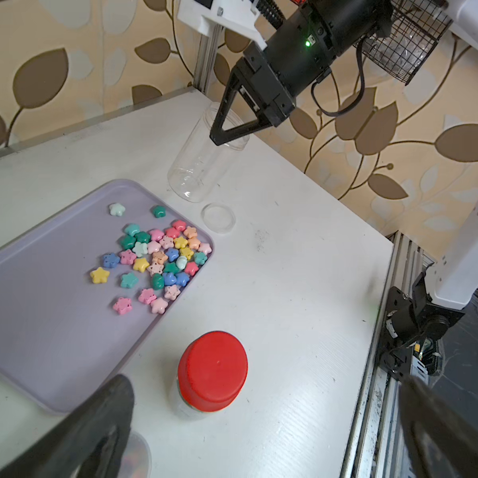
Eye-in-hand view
Q: Suppose the image is rotated 180 degrees. Which of the jar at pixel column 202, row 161 or the red lid would end up nearer the bottom edge? Return JSON.
A: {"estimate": "the jar"}
Q: For someone behind the camera facing the same way, is the lilac tray at pixel column 24, row 311 on their right-hand side? Return JSON.
A: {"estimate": "no"}
